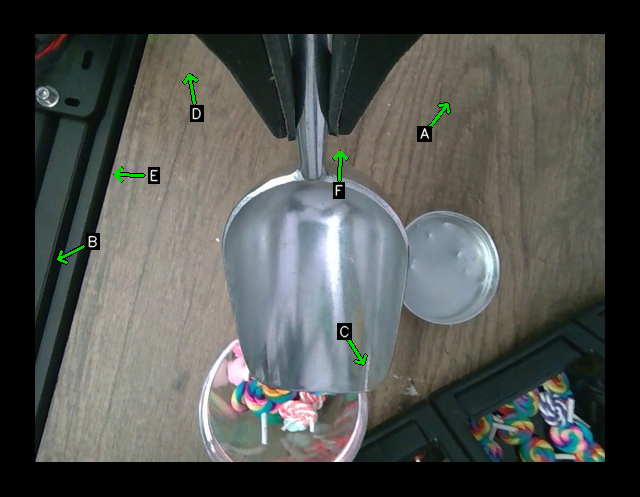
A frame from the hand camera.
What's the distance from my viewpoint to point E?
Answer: 0.275 m
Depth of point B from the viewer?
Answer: 0.266 m
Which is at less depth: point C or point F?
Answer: point C
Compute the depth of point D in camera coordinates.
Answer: 0.287 m
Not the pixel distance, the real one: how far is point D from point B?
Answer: 0.175 m
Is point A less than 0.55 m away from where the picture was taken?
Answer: yes
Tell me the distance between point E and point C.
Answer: 0.252 m
